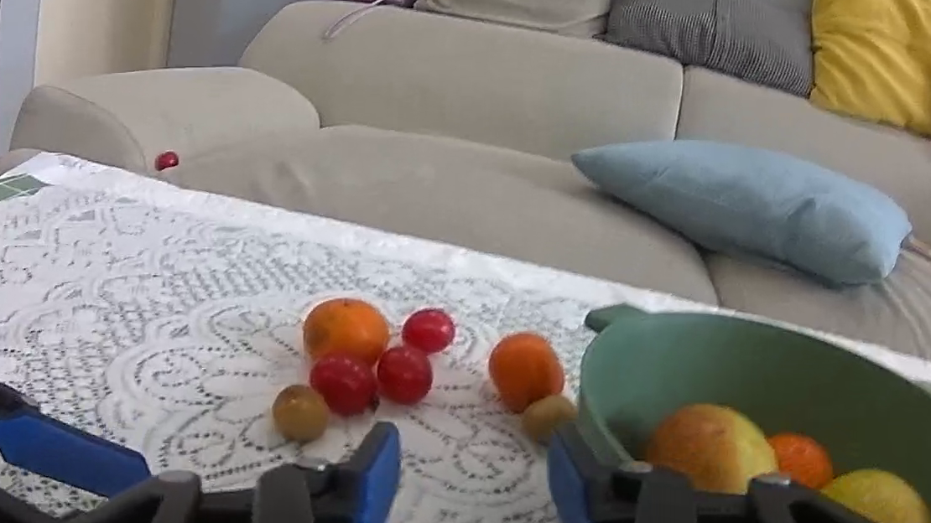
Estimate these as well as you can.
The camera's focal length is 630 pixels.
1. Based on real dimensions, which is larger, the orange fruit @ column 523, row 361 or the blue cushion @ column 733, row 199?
The blue cushion.
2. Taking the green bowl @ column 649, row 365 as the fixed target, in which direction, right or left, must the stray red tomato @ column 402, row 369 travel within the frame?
Right.
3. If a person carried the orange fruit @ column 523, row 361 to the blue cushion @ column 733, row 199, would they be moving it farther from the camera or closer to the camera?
Farther.
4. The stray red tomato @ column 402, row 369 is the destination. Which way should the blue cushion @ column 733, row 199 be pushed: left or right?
Left.
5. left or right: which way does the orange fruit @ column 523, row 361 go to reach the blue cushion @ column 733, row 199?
Right.
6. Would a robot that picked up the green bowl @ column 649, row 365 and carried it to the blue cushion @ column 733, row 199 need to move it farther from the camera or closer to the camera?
Farther.
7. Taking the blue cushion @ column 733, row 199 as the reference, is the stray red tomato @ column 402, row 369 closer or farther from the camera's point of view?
Closer.
